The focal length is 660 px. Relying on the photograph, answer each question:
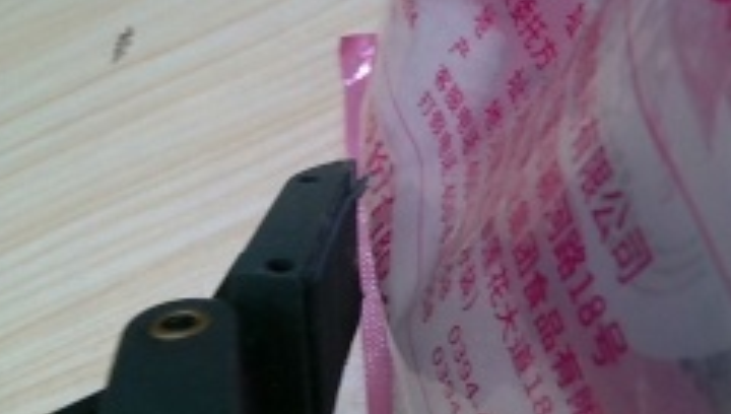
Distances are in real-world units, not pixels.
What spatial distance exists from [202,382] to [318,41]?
0.523ft

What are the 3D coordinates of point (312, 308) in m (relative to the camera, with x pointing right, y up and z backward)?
(-0.006, -0.011, -0.074)

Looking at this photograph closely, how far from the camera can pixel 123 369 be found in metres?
0.067

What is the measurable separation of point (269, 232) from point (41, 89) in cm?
18.9

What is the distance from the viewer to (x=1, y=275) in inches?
7.93

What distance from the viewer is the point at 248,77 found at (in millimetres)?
211

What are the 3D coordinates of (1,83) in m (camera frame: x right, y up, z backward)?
(-0.125, 0.043, -0.248)

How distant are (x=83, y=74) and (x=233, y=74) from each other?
0.058m

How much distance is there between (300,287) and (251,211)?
114 mm

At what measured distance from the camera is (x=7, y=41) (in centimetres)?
26.0

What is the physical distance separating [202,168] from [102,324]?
5.0 cm

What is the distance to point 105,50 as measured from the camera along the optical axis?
9.43 inches

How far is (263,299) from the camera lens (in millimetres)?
74

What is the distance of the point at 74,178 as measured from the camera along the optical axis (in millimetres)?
212

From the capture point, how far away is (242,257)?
78mm

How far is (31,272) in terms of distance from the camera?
198 millimetres

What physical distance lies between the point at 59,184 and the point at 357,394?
0.400ft

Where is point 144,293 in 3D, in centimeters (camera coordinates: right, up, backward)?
(-5.7, -2.3, -18.2)
